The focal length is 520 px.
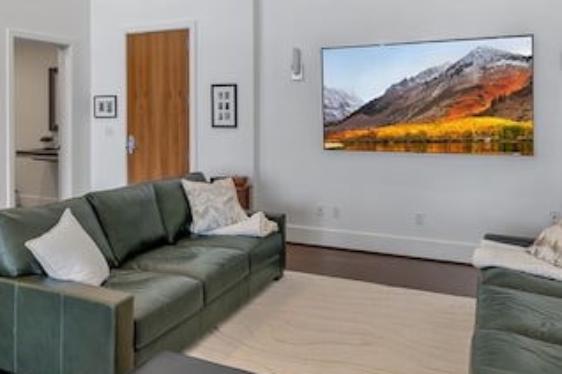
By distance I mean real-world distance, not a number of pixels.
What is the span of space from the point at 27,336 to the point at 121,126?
3948 mm

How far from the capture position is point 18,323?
8.25ft

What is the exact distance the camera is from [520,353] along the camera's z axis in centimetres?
220

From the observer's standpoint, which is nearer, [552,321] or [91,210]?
[552,321]

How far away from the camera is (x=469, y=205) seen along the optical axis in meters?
5.04

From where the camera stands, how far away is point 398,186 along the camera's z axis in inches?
206

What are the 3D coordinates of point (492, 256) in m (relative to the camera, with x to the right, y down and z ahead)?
(1.24, 0.39, 3.40)

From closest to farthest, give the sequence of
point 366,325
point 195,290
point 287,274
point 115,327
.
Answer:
point 115,327 < point 195,290 < point 366,325 < point 287,274

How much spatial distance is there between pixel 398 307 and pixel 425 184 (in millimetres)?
1617

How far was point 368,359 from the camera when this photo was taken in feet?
10.2

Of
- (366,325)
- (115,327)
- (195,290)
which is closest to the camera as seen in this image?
(115,327)

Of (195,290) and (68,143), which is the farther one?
(68,143)

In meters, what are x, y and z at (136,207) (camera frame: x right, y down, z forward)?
(-1.01, 0.14, 3.52)

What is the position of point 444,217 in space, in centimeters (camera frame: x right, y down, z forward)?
(147, 25, 513)

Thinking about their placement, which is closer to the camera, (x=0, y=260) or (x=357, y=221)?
(x=0, y=260)

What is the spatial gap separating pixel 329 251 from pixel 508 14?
8.88 feet

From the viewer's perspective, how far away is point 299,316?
365 centimetres

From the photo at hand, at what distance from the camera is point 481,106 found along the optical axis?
4854 mm

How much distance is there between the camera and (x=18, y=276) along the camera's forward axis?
2.57 m

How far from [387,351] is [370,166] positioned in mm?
2390

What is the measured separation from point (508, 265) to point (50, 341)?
255 centimetres

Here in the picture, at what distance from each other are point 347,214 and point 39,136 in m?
4.86

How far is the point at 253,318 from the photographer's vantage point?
357 centimetres
